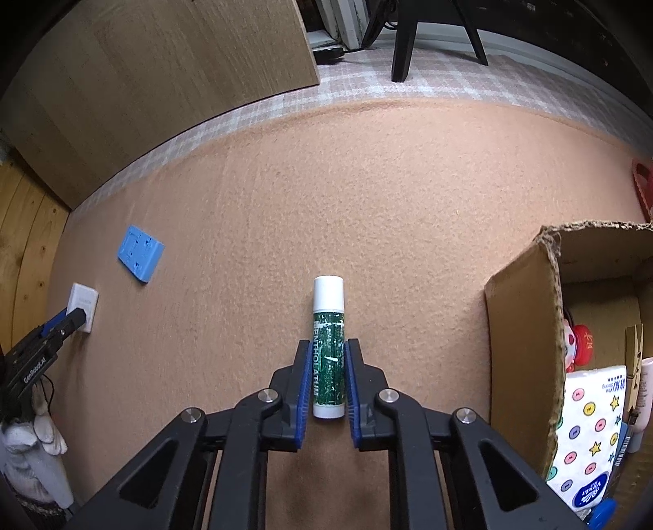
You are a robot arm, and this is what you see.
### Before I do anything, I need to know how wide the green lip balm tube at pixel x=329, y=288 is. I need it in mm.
14 millimetres

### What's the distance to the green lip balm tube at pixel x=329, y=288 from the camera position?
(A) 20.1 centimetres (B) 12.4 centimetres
B

